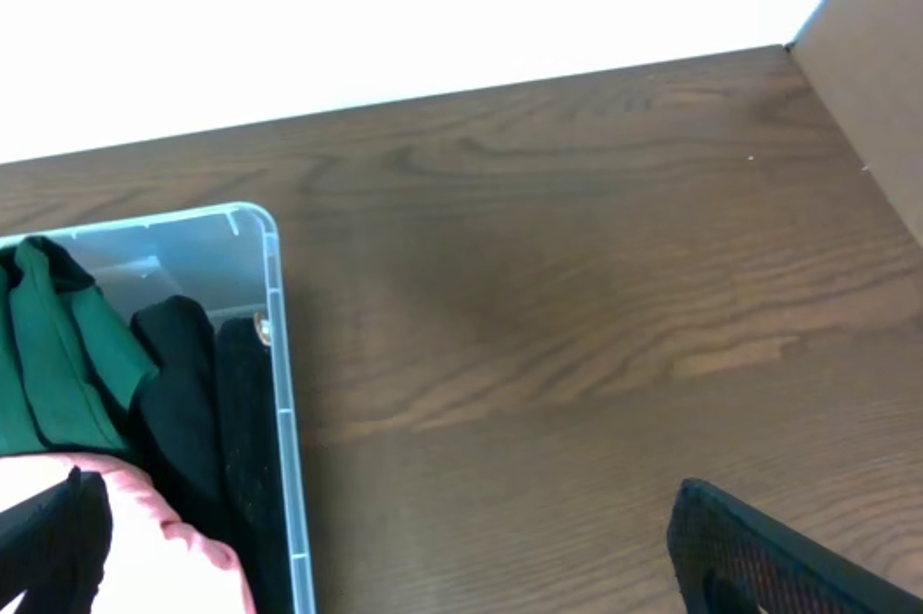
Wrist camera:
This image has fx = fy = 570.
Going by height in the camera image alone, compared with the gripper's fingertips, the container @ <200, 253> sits higher.
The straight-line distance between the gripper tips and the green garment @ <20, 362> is 30.6 centimeters.
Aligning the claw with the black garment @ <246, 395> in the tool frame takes 9.1 centimeters left and 12.6 centimeters down.
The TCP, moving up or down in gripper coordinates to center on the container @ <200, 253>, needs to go 6.3 centimeters down.
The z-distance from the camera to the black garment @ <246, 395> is 36.0 centimeters.
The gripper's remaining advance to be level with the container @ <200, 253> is 32.9 centimeters.
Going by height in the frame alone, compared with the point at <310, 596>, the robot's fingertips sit higher.
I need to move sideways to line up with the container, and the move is 14.1 centimeters left.
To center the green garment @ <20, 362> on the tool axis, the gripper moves 20.9 centimeters left and 8.7 centimeters down.
